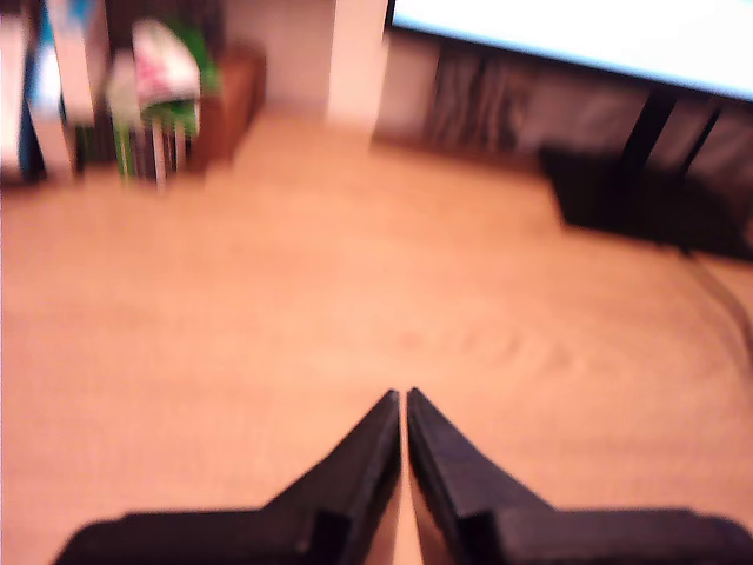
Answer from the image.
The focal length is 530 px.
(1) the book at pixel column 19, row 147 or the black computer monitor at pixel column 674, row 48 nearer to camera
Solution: The book
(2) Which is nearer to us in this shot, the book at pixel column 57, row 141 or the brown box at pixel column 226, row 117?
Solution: The book
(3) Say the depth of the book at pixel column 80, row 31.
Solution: 32.0 centimetres
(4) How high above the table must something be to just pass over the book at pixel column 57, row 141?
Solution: 8.4 centimetres
